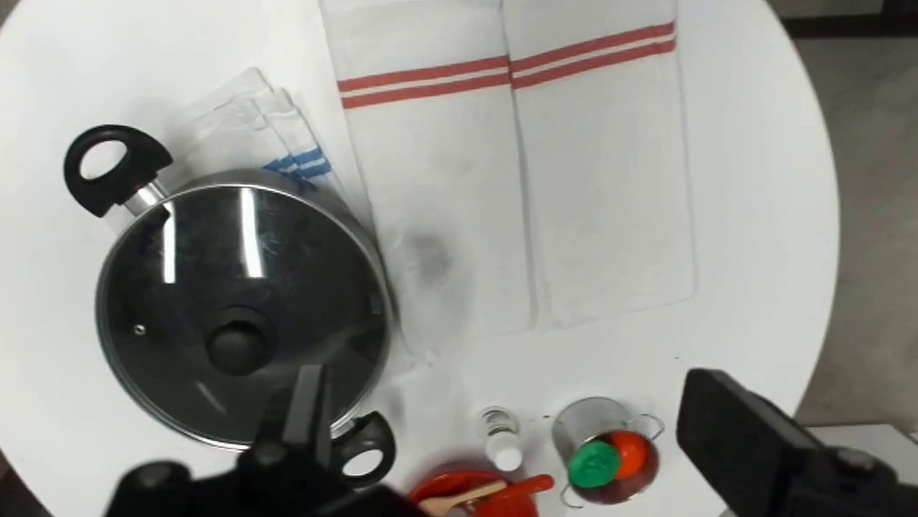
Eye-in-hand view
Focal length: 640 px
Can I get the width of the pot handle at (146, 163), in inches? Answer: 3.0in
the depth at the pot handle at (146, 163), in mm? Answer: 490mm
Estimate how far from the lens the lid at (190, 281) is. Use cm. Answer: 51.6cm
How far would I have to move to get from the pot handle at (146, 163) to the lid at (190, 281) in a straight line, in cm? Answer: 9.6cm
